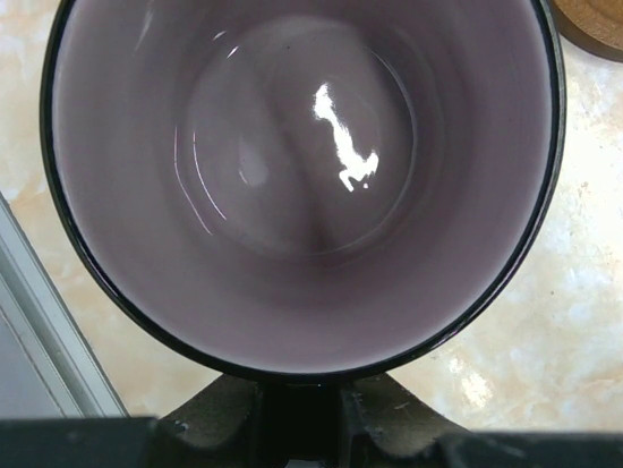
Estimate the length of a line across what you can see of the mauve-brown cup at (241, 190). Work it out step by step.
Physical span ≈ 9.1 cm
Edge pixels: (52, 190), (552, 190)
Span in pixels = 552 - 52 = 500 px
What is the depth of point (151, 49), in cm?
10.7
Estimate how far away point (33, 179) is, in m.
0.22
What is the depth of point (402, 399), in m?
0.09
